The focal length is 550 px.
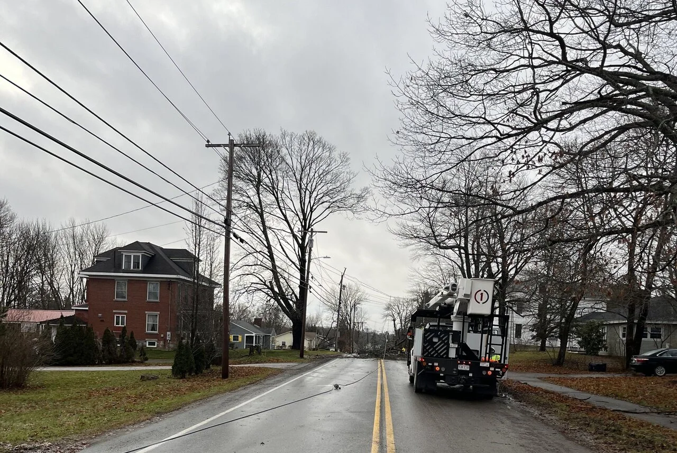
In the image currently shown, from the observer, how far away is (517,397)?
58.1ft

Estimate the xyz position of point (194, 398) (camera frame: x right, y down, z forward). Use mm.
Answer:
(-3957, 4751, 15250)

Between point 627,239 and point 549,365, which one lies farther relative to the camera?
point 549,365

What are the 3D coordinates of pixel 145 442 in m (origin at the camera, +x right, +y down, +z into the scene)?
(-3.16, 3.52, 9.04)

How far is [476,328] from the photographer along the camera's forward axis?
16.4 meters

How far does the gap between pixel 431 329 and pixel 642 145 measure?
8102 millimetres

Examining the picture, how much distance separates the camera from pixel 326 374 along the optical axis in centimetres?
2503

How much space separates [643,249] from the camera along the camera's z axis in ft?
37.4

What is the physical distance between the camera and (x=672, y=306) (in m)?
21.8

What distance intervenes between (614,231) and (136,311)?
1642 inches

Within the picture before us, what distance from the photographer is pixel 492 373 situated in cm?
1595

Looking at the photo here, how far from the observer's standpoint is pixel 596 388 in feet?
68.6

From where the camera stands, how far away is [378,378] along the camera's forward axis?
885 inches

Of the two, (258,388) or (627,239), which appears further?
(258,388)

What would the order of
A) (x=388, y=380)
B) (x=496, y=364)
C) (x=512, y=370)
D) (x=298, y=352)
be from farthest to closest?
(x=298, y=352)
(x=512, y=370)
(x=388, y=380)
(x=496, y=364)

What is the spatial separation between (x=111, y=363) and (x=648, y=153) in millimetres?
30651

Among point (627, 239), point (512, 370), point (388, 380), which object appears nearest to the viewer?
point (627, 239)

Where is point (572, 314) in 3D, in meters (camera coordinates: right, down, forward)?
(12.11, 4.55, 28.70)

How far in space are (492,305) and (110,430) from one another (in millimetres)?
10005

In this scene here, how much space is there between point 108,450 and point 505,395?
44.3 feet

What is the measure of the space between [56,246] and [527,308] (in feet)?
168

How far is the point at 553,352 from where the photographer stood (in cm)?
4209

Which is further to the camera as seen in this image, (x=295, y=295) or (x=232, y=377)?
(x=295, y=295)
